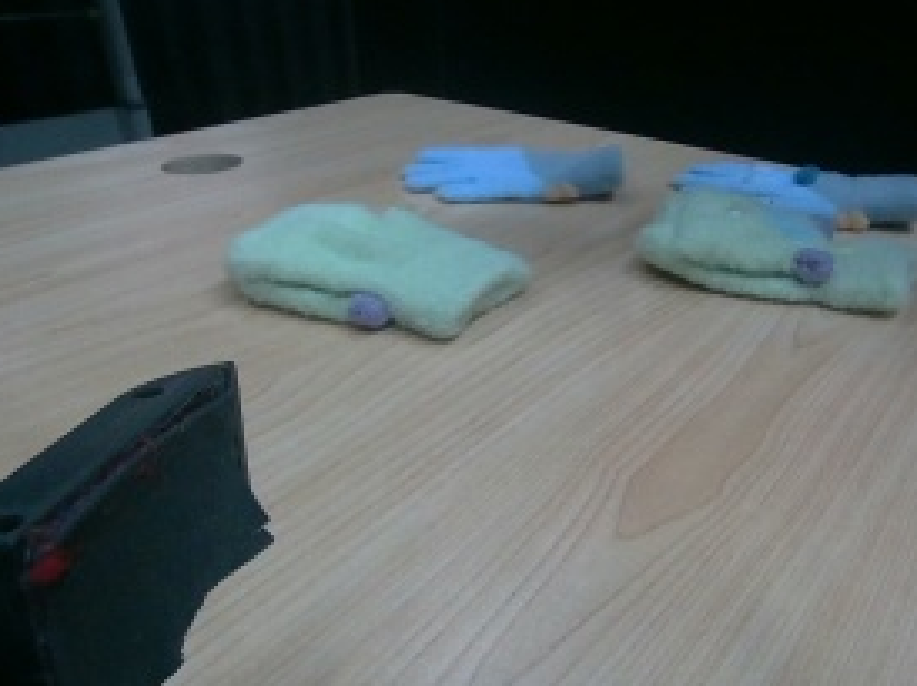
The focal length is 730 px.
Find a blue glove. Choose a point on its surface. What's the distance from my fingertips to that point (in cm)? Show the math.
Where the fingertips would meet: at (587, 420), depth ≈ 11.4 cm
Blue glove: at (460, 172), depth ≈ 43.2 cm
Ahead = object depth - fingertip depth = 43.2 - 11.4 = 31.8 cm
Right of the fingertips ≈ -4.8 cm
Down from the fingertips ≈ -12.6 cm
Distance = √(ahead² + right² + down²) = √(31.8² + (-4.8)² + (-12.6)²) = 34.5 cm
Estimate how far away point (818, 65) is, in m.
0.555
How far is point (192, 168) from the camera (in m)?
0.461
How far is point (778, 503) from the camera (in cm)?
20.1
